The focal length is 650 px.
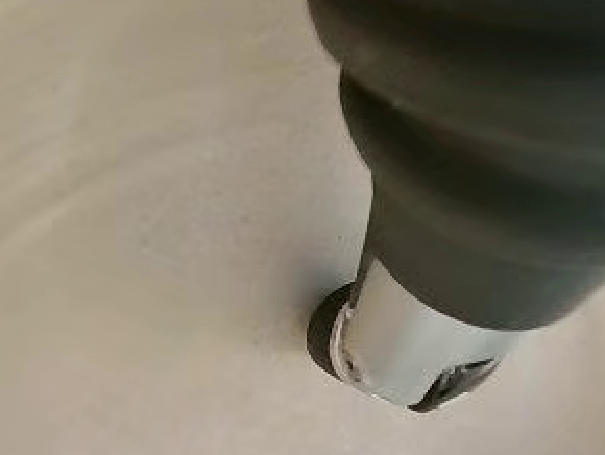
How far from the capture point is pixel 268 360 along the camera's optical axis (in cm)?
12.4

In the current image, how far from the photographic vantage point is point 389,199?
7.8 centimetres

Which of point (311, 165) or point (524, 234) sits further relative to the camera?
point (311, 165)

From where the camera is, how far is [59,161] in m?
0.091

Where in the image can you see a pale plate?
(40, 408)

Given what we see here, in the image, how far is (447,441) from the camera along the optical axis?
0.159 metres

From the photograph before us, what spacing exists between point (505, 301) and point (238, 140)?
0.043m

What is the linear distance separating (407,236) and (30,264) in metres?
0.059

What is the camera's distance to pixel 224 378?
4.86 inches

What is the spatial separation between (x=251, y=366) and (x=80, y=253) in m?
0.041

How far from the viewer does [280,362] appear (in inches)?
4.93

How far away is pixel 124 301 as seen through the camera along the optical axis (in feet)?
0.354

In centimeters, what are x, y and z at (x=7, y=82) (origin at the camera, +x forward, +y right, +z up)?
(7.7, -3.6, 1.8)

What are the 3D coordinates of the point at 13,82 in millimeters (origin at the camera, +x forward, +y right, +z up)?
(77, -36, 18)

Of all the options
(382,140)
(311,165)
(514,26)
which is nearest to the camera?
(514,26)

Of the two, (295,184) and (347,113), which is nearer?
(347,113)

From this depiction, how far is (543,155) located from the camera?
65 mm

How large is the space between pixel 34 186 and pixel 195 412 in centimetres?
5.6
